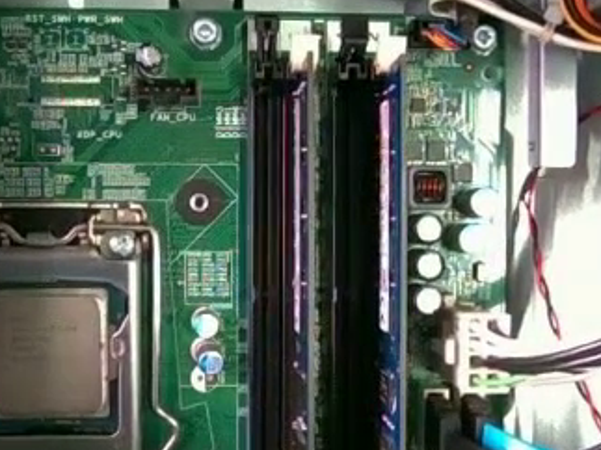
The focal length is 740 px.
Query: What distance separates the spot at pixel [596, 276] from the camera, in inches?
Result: The spot at pixel [596, 276] sits about 8.4 in away.
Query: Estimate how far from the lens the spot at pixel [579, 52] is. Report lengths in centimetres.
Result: Around 21.3 cm.
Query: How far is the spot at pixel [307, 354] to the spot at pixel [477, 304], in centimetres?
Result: That's roughly 4.7 cm.
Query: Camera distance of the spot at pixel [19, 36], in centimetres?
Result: Around 18.6 cm.
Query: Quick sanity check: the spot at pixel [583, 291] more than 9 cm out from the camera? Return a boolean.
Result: True
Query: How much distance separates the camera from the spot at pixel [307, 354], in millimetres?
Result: That's 180 mm.
